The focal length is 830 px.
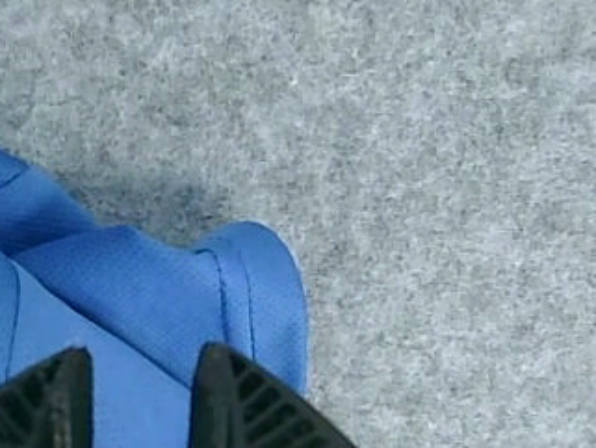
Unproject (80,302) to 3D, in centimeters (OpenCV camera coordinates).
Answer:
(-4.3, 1.6, 16.3)

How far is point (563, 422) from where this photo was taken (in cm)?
21.7

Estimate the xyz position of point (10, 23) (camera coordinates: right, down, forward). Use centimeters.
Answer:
(-6.6, -4.6, 18.6)

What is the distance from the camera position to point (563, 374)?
21.5cm

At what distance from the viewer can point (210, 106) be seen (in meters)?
0.195

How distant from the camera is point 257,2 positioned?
0.635 feet

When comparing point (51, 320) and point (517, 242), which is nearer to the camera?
point (51, 320)

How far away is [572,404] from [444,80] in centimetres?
8.6

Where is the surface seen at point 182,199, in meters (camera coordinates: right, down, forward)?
(-0.027, -0.006, 0.197)

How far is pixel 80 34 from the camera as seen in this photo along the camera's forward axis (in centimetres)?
18.8

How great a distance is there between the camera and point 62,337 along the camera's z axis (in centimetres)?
15.8

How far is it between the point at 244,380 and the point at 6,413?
0.107ft

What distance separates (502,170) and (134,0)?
0.313 ft

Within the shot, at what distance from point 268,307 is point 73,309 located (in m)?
0.040

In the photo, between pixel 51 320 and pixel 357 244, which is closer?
pixel 51 320

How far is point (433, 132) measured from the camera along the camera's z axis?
0.203 metres

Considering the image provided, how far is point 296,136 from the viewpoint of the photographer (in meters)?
0.199

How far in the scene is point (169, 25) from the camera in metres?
0.191

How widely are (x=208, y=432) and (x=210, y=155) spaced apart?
93 millimetres
